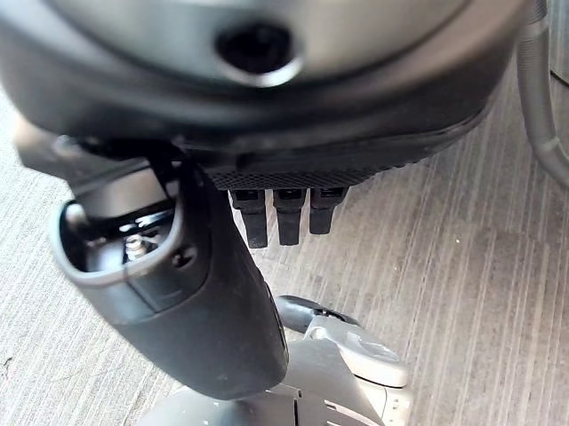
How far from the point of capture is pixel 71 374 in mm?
543

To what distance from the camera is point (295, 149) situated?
6.5 cm

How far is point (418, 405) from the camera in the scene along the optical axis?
1.633 feet

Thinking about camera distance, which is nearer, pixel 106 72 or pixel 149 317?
pixel 106 72

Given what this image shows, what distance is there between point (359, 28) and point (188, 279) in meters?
0.07

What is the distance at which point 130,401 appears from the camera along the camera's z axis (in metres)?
0.53

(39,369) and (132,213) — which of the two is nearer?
(132,213)

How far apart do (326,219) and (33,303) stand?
727mm

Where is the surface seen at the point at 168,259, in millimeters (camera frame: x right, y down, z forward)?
(-27, 9, 63)

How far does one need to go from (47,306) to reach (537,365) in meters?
0.99

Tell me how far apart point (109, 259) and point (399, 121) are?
7.3 centimetres

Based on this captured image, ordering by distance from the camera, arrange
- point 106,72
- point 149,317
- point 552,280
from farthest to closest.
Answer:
point 552,280 > point 149,317 > point 106,72

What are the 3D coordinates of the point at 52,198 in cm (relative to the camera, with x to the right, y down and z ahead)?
(-54.4, -5.6, 63.1)

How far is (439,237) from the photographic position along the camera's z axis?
0.55 meters

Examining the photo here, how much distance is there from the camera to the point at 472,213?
1.838ft

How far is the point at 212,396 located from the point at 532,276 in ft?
2.20

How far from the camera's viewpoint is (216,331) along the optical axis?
0.08 metres

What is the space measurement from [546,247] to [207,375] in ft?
2.35

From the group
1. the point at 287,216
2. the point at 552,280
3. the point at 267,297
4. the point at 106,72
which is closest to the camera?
the point at 106,72

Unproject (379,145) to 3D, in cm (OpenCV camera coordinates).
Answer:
(2.4, -1.9, 6.7)

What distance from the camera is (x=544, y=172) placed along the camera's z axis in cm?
57.4

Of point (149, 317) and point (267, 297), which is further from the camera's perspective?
point (267, 297)

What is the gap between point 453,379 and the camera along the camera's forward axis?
0.49 metres
